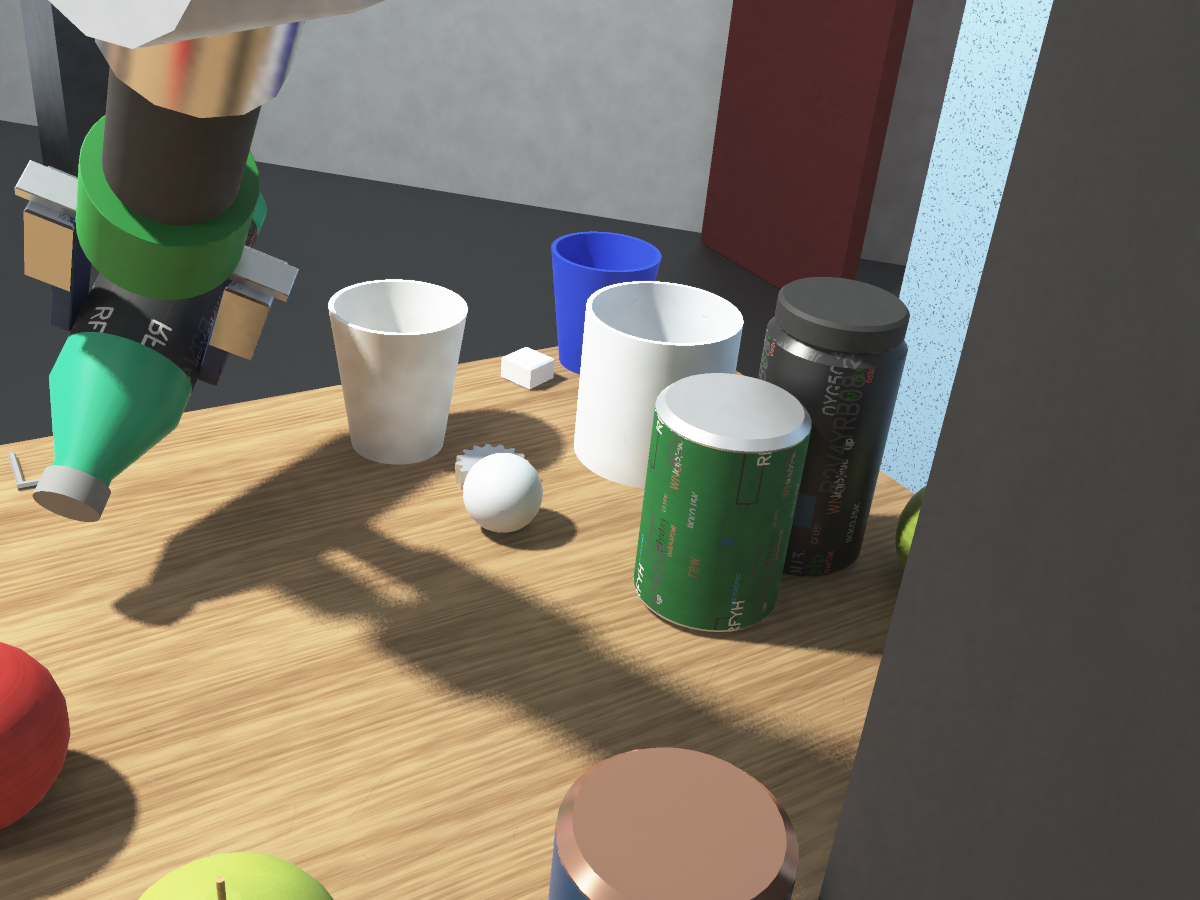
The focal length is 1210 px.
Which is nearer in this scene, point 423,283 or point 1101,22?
point 1101,22

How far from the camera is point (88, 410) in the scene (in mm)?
544

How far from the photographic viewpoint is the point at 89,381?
54.5cm

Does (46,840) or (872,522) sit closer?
(46,840)

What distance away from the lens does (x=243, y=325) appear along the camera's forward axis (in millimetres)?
534

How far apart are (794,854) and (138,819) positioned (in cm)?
27.1

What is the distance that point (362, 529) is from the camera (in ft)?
2.12

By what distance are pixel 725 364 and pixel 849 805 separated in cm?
40.9

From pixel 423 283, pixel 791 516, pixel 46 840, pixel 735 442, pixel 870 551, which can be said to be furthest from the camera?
pixel 423 283

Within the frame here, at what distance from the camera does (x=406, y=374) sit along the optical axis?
670 millimetres

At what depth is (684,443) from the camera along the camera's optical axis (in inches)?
21.61

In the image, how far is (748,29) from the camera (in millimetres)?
2831

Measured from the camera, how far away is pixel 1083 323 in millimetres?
183

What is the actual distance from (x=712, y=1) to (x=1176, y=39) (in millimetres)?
2979

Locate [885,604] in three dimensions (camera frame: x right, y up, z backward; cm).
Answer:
(14.8, -8.0, -63.0)

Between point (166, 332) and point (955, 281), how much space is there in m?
0.67

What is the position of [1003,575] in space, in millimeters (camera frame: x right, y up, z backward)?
(69, -21, -207)
